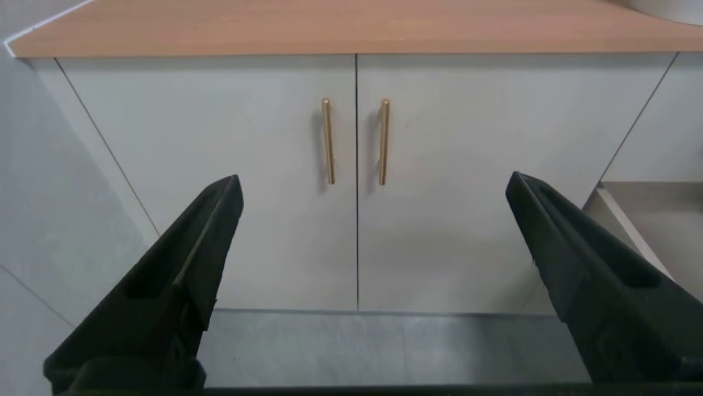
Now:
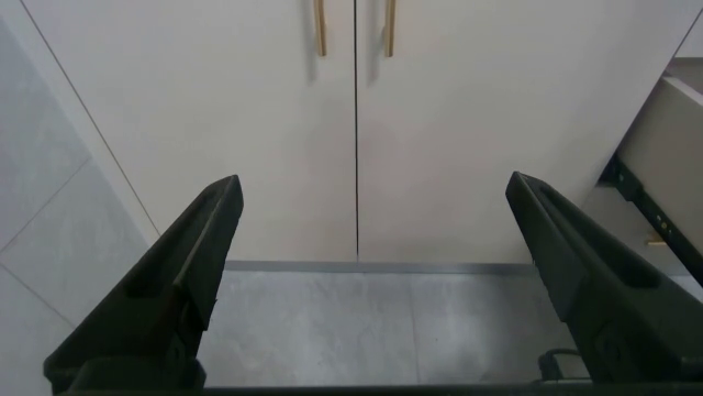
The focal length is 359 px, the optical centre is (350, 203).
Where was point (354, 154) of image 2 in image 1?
[355, 238]
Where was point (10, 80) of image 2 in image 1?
[91, 198]
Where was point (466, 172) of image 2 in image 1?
[447, 250]
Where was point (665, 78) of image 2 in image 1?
[598, 189]
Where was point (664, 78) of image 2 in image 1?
[597, 188]
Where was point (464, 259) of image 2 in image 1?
[448, 310]
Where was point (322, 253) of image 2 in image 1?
[328, 305]
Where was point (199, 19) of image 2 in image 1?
[236, 154]
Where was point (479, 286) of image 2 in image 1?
[463, 329]
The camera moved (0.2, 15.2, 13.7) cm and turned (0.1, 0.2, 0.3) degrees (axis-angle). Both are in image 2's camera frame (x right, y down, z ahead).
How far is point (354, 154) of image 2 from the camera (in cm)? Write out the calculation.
In image 1: (355, 238)
Lens distortion: small
Without the rotation = (355, 238) rotated by (-0.1, -0.2, -0.3) degrees = (354, 239)
Disparity in y = 239 − 154 = 85 px
Pixels from centre = 239 − 203 = 36 px
Depth = (focal length × move down − pixels from centre × move ahead) ÷ disparity = (359 × 15.2 − 36 × 13.7) ÷ 85 = (5456.8 − 493.2) ÷ 85 = 4963.6 ÷ 85 = 58.4 cm
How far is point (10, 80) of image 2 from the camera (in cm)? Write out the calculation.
In image 1: (91, 198)
Lens distortion: too large to triangulate
Depth ≈ 45.4 cm
